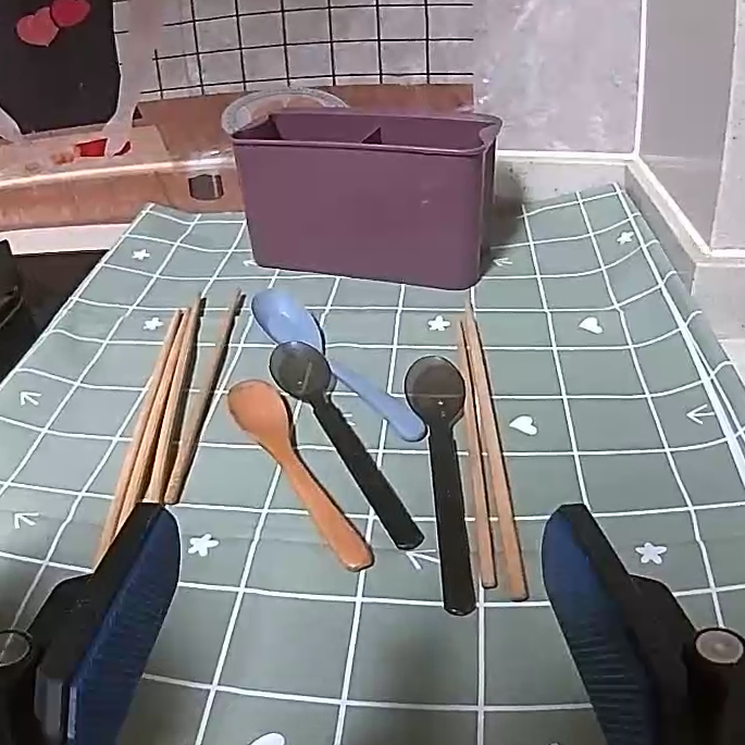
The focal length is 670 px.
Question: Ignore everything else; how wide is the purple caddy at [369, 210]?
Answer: 18.5 centimetres

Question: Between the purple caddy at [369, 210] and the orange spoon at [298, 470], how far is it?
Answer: 21.0 centimetres

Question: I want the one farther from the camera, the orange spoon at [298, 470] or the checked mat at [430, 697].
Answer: The orange spoon

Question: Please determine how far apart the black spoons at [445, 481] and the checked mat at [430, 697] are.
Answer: 11.3 centimetres

